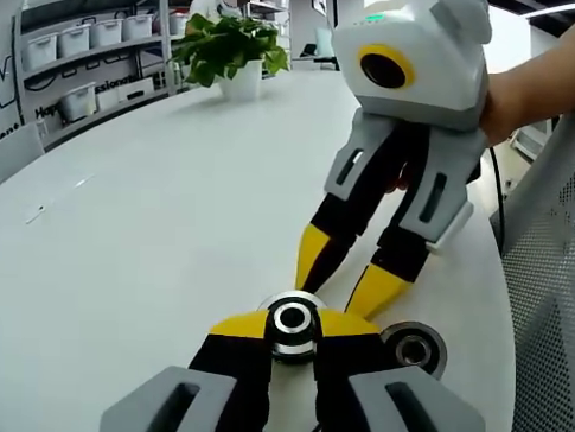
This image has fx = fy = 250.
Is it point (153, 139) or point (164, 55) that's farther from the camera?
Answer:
It would be point (164, 55).
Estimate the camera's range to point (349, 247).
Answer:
15.4 centimeters, roughly.
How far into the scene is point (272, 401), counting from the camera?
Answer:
Around 10.4 centimeters.
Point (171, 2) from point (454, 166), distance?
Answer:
~329.1 centimeters
